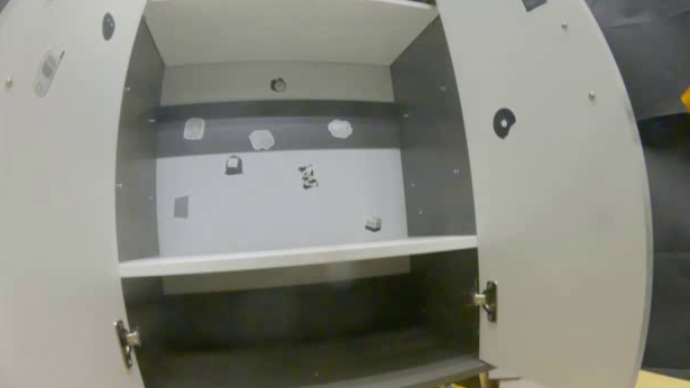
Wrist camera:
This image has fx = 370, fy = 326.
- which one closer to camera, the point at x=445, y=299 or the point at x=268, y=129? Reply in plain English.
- The point at x=445, y=299 is nearer.
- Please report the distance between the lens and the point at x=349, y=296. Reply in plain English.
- I'd say 25 inches.
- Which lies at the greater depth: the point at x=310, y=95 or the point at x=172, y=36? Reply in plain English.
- Looks like the point at x=310, y=95.
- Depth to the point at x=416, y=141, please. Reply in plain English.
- 25 inches from the camera.
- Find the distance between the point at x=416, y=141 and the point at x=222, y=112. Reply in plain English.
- Just about 14 inches.
